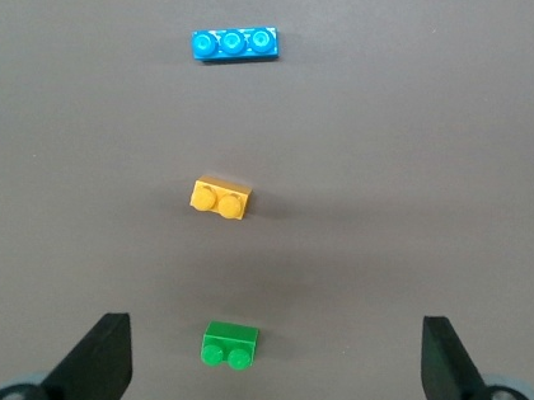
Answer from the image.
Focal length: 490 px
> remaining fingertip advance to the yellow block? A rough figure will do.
Approximately 395 millimetres
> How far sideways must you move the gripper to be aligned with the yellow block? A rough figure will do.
91 millimetres left
